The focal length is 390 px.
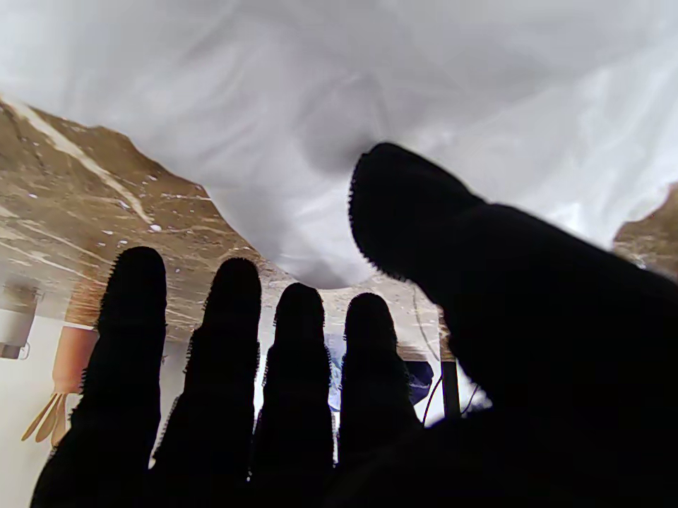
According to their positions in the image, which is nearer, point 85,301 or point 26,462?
point 85,301

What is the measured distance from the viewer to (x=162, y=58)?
0.243 ft

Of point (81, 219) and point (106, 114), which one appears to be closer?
point (106, 114)

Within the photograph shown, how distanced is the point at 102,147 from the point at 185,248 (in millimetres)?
84

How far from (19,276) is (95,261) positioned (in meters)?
0.103

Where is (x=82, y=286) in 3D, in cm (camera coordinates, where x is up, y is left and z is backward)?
(-2.6, 20.1, -27.9)

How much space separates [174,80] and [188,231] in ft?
0.305

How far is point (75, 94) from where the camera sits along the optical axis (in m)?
0.083

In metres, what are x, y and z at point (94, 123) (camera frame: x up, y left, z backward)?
(0.034, 0.064, -0.093)

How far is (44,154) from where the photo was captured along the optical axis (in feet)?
0.348

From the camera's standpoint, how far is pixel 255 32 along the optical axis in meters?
0.071

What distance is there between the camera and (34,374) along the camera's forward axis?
0.510 metres

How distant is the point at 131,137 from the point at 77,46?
3.1 centimetres

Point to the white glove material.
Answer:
(344, 106)

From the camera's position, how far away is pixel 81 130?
0.096m

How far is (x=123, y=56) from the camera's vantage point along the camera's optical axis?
0.074 metres

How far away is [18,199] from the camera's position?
0.136 meters

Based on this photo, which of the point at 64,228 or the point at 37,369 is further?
the point at 37,369
